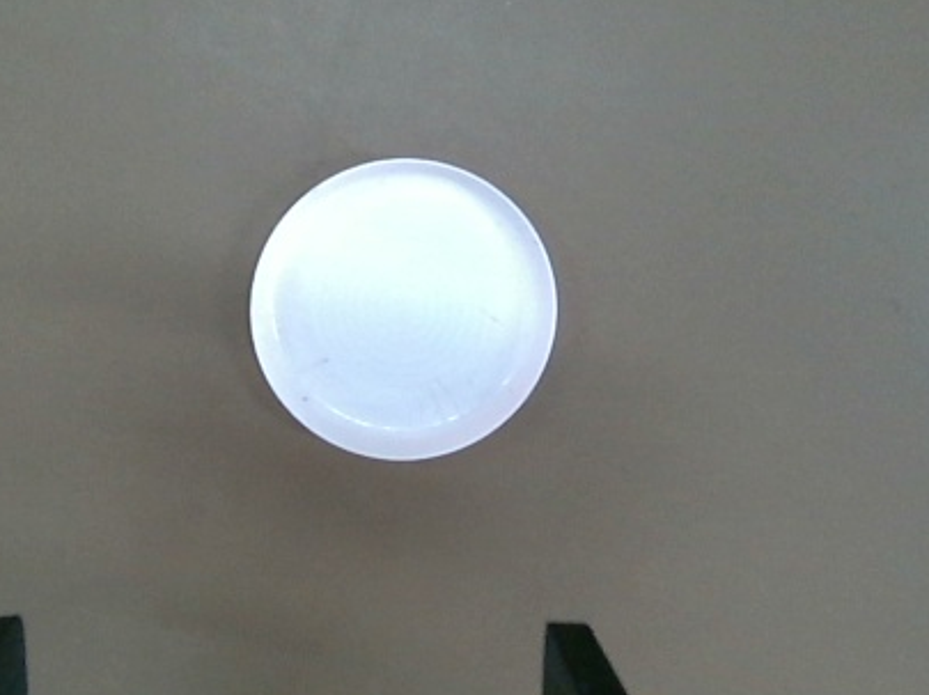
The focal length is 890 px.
- the empty white round plate at 402,308 left/right of gripper: right
- the empty white round plate at 402,308 forward separation from the fingertips along the gripper's axis: 15 inches
